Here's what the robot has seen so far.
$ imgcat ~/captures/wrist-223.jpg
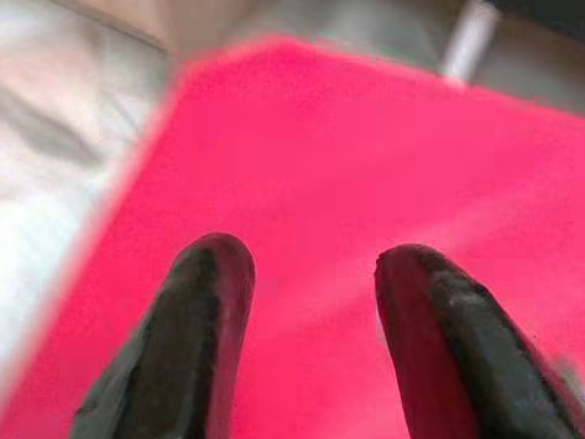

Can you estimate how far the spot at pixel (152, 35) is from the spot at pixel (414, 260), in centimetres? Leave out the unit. 83.9
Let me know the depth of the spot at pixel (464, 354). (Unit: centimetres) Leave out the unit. 6.2
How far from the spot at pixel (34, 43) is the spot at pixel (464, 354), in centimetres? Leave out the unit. 95.3
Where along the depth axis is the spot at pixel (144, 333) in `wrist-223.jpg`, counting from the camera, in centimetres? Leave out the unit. 6.3
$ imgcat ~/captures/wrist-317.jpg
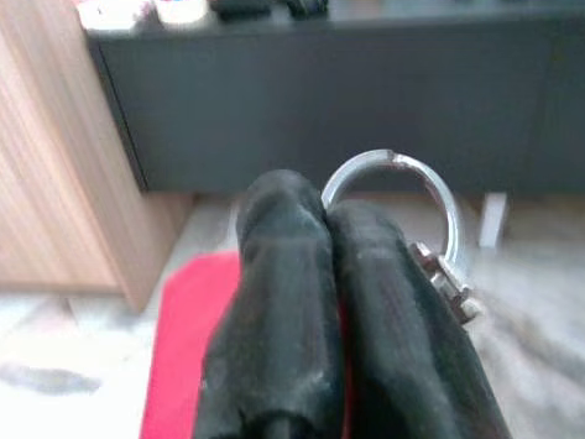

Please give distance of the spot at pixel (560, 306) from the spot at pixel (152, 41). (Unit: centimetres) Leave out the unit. 96.2
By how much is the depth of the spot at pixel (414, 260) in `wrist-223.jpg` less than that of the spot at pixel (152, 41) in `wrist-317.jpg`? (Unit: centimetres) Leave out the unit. 79.5
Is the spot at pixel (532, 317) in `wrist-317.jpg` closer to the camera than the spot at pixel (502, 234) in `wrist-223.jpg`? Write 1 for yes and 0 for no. 0
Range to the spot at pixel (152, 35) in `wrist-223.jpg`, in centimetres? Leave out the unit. 82.3
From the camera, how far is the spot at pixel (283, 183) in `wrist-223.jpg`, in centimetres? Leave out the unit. 20.4
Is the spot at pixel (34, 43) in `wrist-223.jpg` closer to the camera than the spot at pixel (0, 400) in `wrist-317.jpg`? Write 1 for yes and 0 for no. 1
